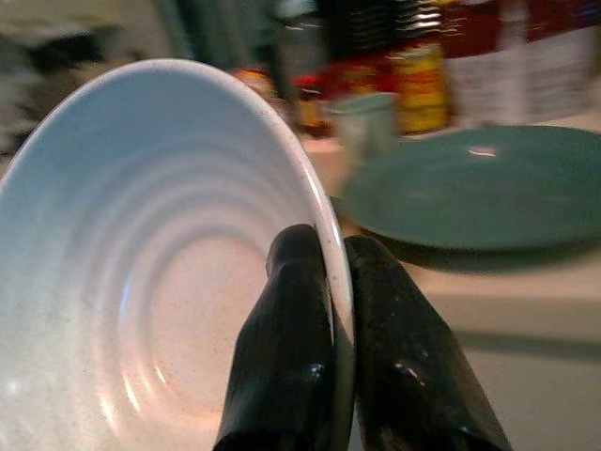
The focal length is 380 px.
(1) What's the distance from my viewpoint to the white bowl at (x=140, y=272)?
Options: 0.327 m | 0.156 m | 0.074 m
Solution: 0.156 m
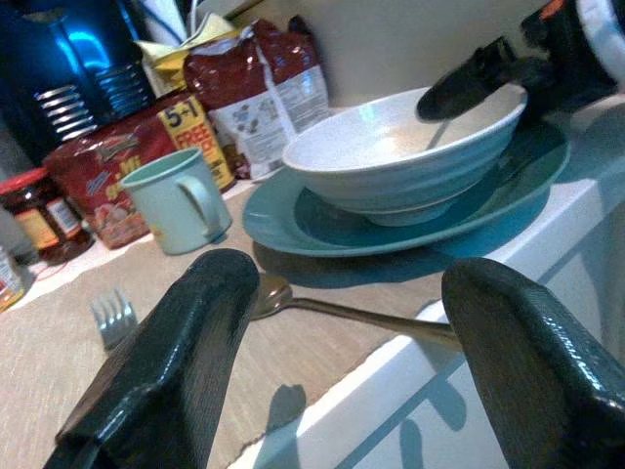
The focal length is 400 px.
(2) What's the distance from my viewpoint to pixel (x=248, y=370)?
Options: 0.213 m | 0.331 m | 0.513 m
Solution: 0.213 m
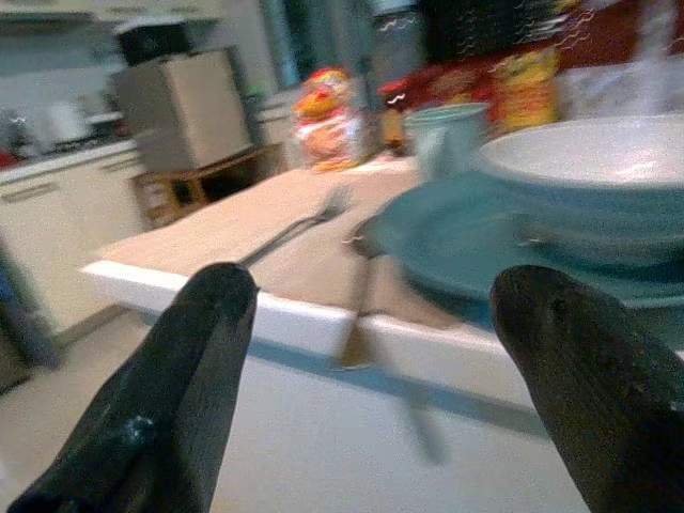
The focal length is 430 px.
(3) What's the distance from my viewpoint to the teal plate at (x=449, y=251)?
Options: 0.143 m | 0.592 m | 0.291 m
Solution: 0.291 m
